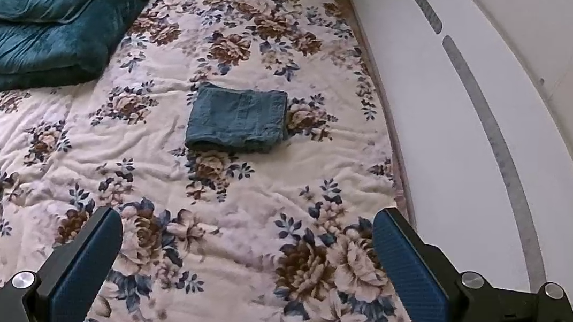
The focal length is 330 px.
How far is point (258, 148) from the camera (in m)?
0.92
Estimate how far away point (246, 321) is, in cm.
62.7
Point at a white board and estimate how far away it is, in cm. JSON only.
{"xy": [463, 130], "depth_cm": 66.4}
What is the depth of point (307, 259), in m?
0.72
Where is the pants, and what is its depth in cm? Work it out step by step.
Position in the image: (236, 120)
Edge pixels: (190, 115), (286, 123)
Size in pixels = √((286 - 190)² + (123 - 115)²) = 96 px
Real size ≈ 28.5 cm
Distance = focal length × real size / size in pixels = 330 × 28.5 / 96 = 98.0 cm
